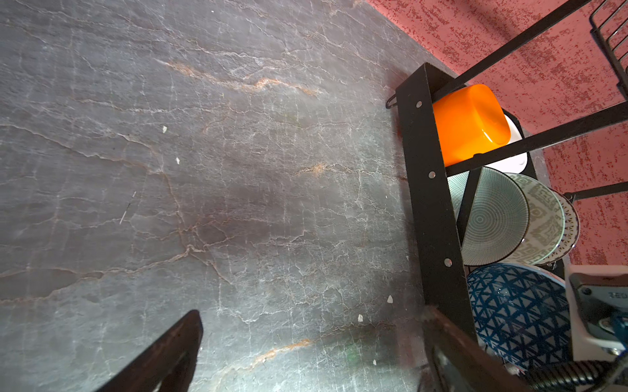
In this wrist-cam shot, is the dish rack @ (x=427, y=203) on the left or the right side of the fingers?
right
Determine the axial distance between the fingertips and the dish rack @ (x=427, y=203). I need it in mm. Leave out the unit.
170
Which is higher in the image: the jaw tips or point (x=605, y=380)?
the jaw tips
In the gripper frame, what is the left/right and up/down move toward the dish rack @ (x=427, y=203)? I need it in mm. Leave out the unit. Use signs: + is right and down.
143, 40
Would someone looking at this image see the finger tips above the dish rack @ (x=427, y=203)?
no
